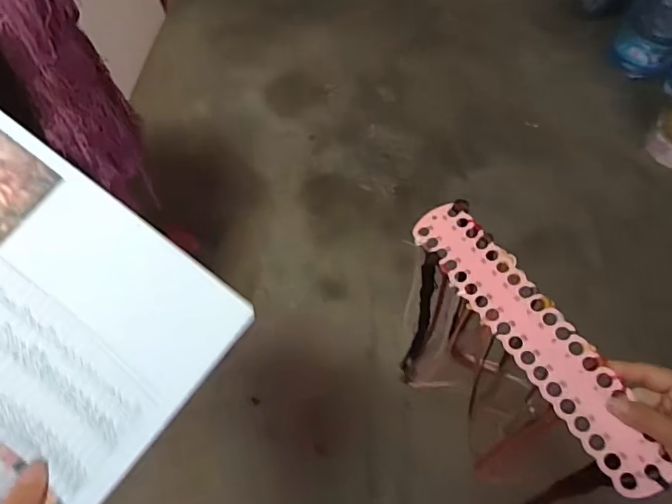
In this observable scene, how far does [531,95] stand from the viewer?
201.7cm

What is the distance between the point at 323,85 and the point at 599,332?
1.249 m

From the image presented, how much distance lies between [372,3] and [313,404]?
168.6 cm

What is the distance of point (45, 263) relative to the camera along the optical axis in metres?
0.365

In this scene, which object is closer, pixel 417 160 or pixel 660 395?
pixel 660 395

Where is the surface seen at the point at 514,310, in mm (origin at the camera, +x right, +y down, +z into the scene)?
(162, 53, 456)

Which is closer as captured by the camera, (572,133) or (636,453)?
(636,453)

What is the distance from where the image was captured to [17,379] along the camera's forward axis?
35.0cm

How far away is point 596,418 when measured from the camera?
404 mm

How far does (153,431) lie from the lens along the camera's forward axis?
33.7 centimetres

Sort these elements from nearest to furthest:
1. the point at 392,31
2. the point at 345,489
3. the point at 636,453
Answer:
1. the point at 636,453
2. the point at 345,489
3. the point at 392,31

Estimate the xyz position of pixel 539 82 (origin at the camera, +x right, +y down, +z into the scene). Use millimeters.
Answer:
(837, -698, 2020)

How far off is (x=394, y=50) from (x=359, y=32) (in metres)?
0.161

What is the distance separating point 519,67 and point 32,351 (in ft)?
7.038

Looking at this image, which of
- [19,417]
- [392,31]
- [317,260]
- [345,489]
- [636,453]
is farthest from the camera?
[392,31]

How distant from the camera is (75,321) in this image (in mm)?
359

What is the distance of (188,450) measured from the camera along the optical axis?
4.212ft

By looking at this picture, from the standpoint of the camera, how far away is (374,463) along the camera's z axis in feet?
4.091

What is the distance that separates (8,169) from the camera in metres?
0.367

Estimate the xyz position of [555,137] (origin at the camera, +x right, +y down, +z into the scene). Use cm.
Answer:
(85.8, -45.2, 193.2)

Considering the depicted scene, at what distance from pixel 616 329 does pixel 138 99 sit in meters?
1.766

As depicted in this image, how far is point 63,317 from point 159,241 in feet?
0.272

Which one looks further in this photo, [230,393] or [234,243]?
[234,243]
